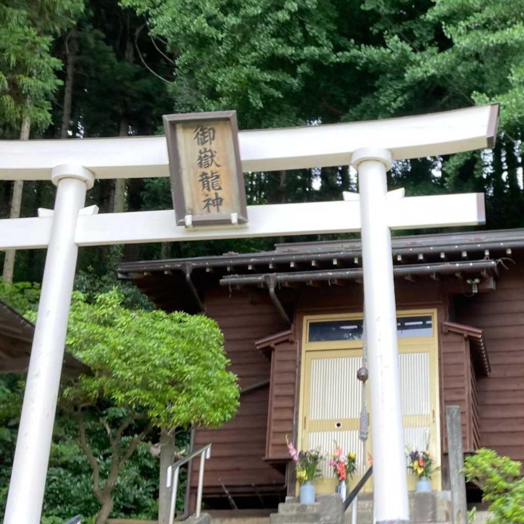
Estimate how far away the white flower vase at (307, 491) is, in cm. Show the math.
Endpoints: (307, 481), (307, 504)
Actual size ≈ 26.4 cm
Size in pixels = 504 − 481 = 23 px
Focal length ≈ 750 px
Distance from the camera = focal length × actual size / size in pixels = 750 × 26.4 / 23 = 860.9 cm
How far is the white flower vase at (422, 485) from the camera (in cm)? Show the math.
Endpoints: (415, 484), (431, 484)
Actual size ≈ 18.4 cm
Size in pixels = 431 − 415 = 16 px
Distance from the camera = focal length × actual size / size in pixels = 750 × 18.4 / 16 = 862.5 cm
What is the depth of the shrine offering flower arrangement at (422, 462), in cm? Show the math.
Endpoints: (420, 451), (420, 478)
Actual size ≈ 32.6 cm
Size in pixels = 478 − 451 = 27 px
Distance from the camera = focal length × actual size / size in pixels = 750 × 32.6 / 27 = 905.6 cm
